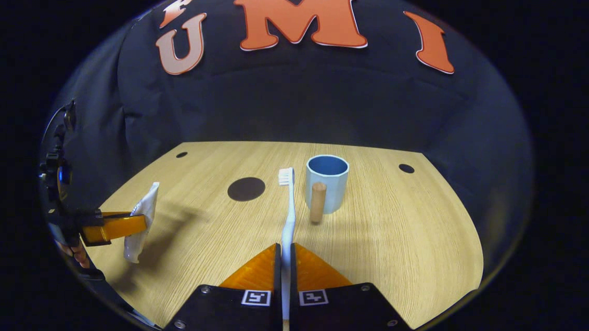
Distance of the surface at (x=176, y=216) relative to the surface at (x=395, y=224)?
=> Best guess: 519 mm.
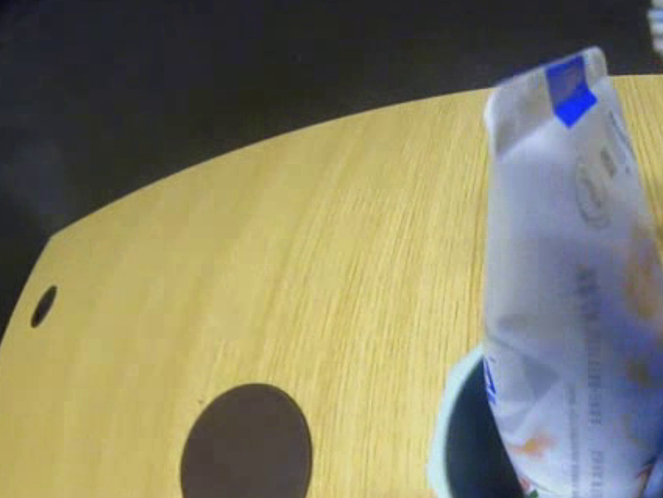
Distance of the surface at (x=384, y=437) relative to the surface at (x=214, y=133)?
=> Best guess: 464 mm.
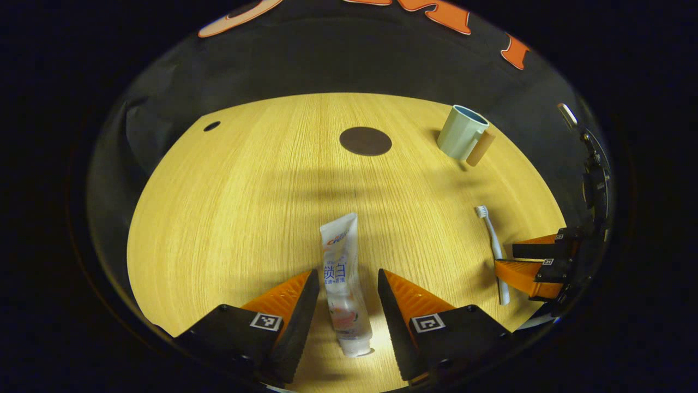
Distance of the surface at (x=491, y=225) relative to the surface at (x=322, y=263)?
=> Best guess: 243 mm.
